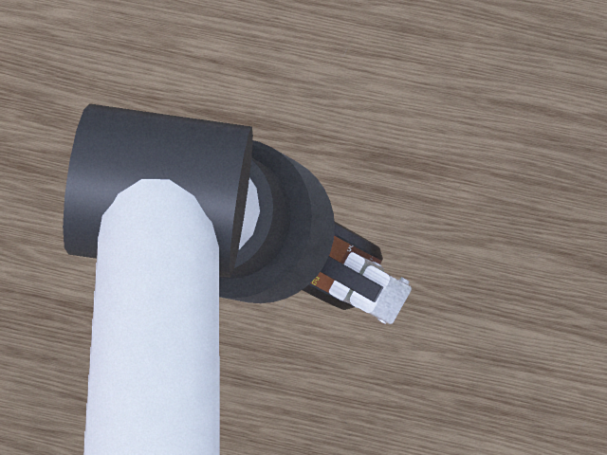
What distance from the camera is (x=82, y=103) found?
2163 mm

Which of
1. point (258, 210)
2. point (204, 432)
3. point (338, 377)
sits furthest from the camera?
point (338, 377)

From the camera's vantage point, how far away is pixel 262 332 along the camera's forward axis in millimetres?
2048

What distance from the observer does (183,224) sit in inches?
25.52

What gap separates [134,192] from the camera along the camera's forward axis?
25.93 inches

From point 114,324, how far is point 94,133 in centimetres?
8.6

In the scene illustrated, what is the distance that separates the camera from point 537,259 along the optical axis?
2096mm

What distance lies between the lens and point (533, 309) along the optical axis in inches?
81.48

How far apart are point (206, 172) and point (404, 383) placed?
1385mm

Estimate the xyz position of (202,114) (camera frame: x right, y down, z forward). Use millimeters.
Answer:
(-116, -130, 2162)

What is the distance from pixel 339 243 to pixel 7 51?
1371 millimetres

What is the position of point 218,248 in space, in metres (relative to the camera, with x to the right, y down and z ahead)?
(-0.030, 0.008, 0.665)

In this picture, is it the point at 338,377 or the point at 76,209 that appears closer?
the point at 76,209

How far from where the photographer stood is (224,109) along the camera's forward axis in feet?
7.10

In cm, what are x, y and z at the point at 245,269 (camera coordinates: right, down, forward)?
(-2.4, 1.7, 77.1)

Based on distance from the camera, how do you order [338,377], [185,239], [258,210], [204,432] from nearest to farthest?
[204,432] < [185,239] < [258,210] < [338,377]

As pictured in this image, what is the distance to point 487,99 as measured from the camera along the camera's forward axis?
2.18 metres

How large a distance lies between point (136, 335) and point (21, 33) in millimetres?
1640

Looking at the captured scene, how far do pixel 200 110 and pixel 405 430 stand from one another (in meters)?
0.45

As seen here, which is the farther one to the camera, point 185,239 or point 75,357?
point 75,357

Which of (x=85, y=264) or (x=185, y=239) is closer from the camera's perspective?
(x=185, y=239)

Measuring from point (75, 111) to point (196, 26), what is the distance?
0.590 ft

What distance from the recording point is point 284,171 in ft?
2.60
